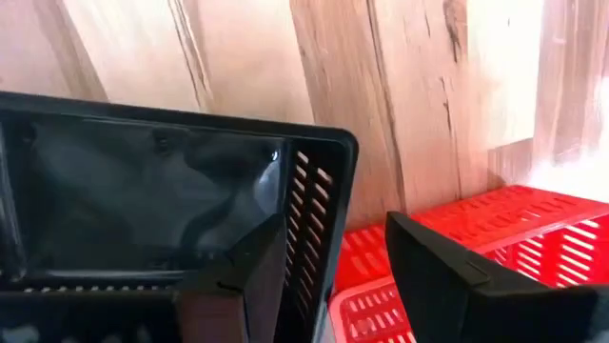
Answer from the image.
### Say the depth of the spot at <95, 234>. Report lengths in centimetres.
around 15.5cm

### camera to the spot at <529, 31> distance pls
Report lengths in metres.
around 0.162m

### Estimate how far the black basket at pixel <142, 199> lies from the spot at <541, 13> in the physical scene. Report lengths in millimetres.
around 228mm

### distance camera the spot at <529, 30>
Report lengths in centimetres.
around 16.2cm

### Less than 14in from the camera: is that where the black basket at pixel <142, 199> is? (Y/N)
Y

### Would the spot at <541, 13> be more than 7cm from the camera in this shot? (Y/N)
Y

